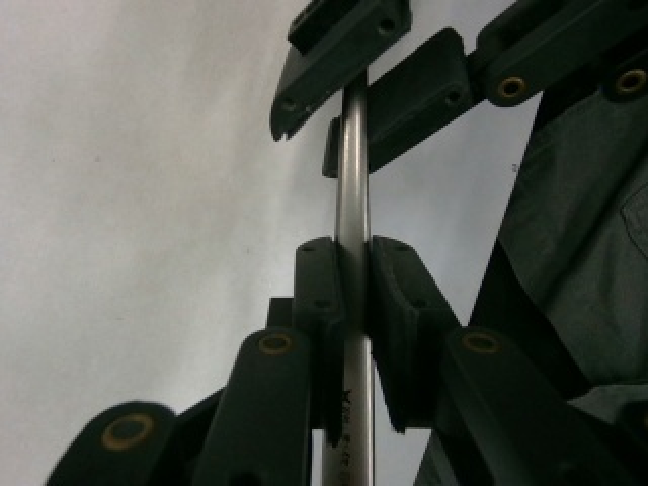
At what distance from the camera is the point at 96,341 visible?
0.458 ft

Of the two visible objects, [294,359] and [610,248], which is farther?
[610,248]

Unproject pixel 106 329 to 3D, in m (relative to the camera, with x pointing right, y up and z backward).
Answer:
(-0.070, -0.028, -0.140)

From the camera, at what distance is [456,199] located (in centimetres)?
16.6

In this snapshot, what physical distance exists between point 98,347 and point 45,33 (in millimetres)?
100

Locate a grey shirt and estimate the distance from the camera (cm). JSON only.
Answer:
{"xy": [646, 221], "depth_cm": 23.1}

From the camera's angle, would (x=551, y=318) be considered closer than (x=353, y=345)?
No

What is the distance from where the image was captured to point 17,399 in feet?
0.443

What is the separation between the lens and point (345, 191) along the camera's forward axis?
0.302 feet

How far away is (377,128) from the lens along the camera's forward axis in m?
0.103

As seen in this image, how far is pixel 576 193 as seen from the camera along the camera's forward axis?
240mm

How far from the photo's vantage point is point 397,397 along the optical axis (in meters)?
0.071

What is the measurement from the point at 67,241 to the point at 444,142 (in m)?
0.134

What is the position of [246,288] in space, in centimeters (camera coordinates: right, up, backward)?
(-2.7, -1.6, -15.0)

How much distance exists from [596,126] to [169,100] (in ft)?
0.735

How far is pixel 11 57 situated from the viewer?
5.21 inches

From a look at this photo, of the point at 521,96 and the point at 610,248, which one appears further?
the point at 610,248

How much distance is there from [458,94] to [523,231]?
0.161 metres

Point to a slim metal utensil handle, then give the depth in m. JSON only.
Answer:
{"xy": [353, 203], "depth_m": 0.091}
